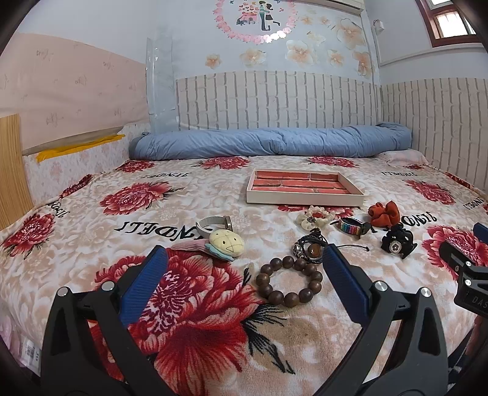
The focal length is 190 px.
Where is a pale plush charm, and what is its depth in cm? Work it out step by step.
Position in the image: (226, 241)
Edge pixels: (210, 234), (243, 250)
Apparent span = sqrt((243 - 210)^2 + (250 - 234)^2) = 37 px
Real span: about 5.9 cm
Depth = focal length * real span / apparent span = 190 * 5.9 / 37 = 30.3 cm
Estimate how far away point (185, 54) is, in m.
1.205
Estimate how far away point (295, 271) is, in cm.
26.3
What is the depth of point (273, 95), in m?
1.336
